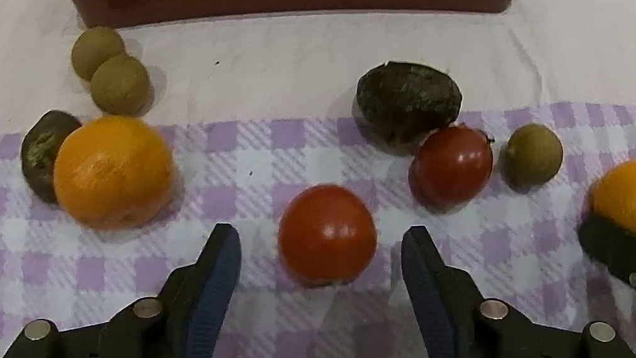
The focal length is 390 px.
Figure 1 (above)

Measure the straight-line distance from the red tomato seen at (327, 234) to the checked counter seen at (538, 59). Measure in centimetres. ~14.6cm.
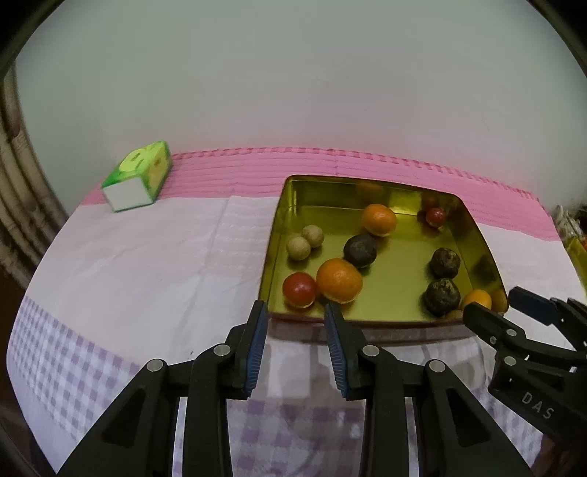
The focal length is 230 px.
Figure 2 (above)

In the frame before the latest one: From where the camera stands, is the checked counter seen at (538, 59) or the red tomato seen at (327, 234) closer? The red tomato.
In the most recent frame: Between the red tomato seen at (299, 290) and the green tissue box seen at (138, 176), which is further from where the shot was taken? The green tissue box.
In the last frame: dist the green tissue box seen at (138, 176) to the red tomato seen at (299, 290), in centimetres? ~29.8cm.
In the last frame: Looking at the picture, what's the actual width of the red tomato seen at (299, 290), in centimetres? ~3.0cm.
